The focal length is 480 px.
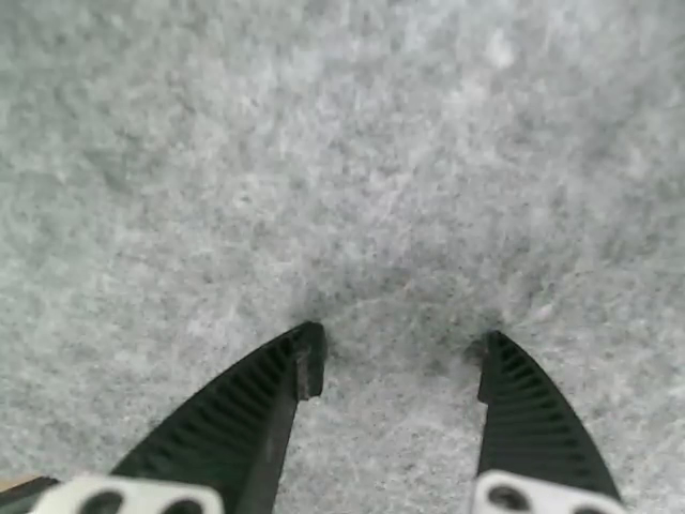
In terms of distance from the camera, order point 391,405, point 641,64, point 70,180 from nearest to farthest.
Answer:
point 641,64 < point 70,180 < point 391,405

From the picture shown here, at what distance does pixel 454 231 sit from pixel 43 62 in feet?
0.438

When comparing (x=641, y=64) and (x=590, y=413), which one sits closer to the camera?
(x=641, y=64)

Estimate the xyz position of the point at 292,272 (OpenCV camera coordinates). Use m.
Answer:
(-0.022, 0.005, 0.163)

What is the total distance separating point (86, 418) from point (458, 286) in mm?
154

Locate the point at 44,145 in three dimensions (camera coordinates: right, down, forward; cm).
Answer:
(-9.8, -3.5, 15.2)

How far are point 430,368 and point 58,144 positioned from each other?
142 mm

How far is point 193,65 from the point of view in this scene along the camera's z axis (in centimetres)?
14.1

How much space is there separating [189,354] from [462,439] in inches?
4.15

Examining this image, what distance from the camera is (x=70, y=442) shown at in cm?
19.6

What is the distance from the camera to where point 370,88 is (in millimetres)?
140

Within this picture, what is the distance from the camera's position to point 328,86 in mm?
140

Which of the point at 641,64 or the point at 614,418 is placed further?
the point at 614,418

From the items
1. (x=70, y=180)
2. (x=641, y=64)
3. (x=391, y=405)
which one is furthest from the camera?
(x=391, y=405)

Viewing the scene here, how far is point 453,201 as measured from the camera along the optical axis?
14.8 centimetres

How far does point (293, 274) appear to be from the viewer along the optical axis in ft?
0.537

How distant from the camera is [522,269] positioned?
154 millimetres

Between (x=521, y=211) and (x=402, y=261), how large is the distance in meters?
0.040

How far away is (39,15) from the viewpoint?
0.139m

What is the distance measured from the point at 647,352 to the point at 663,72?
8.8 centimetres

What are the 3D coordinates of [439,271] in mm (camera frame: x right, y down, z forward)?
(27, 5, 157)

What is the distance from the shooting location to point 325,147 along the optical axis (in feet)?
0.482

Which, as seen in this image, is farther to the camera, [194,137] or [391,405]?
[391,405]
